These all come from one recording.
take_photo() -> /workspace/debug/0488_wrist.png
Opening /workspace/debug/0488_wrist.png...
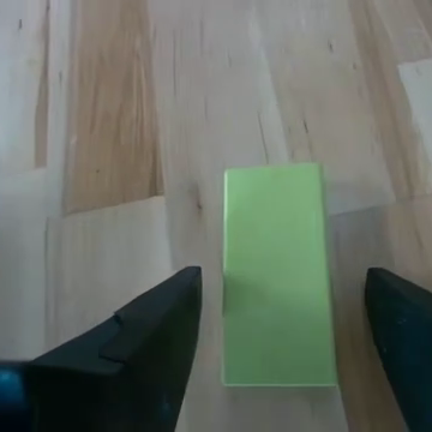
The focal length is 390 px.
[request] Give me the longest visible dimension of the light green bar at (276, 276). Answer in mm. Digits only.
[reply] 59
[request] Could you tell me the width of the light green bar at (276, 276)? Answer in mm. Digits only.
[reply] 28
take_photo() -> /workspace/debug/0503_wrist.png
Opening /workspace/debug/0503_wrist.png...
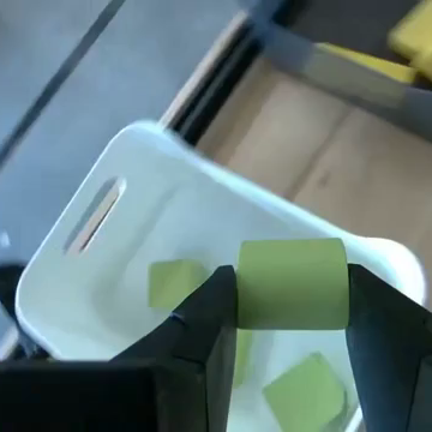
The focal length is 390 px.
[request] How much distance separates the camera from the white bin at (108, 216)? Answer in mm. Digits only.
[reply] 262
